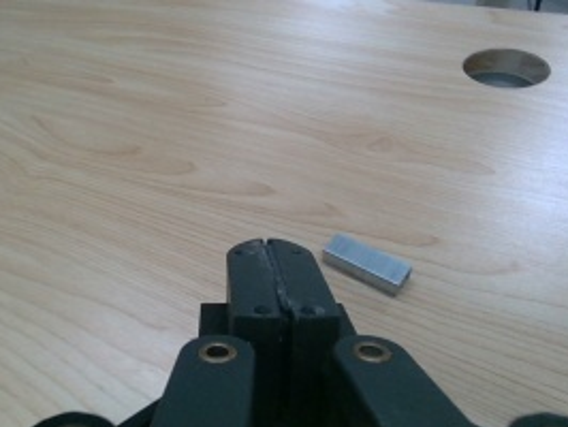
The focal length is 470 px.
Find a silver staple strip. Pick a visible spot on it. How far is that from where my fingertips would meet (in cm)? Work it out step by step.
Where the fingertips would meet: pixel (266, 282), depth ~ 11.2 cm
Silver staple strip: pixel (364, 261), depth ~ 19.8 cm
Forward = object depth - fingertip depth = 19.8 - 11.2 = 8.6 cm
Right of the fingertips ~ 4.8 cm
Down from the fingertips ~ -0.4 cm
Total distance = sqrt(forward**2 + right**2 + down**2) = sqrt(8.6**2 + 4.8**2 + (-0.4)**2) = 9.9 cm
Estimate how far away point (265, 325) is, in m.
0.08
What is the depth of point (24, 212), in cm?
25.9
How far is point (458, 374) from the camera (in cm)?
16.9
